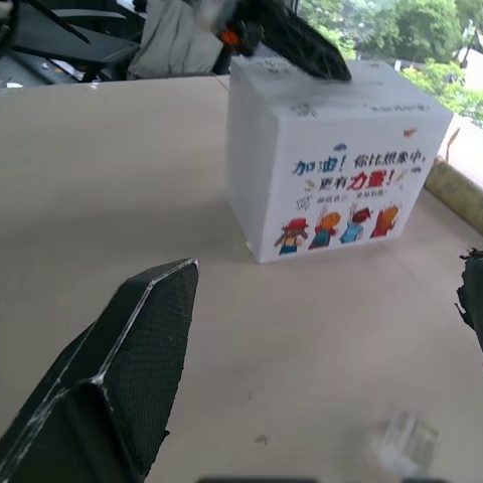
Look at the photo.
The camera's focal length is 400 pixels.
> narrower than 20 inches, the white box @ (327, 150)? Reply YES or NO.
YES.
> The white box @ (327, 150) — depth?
11.6 inches or so.
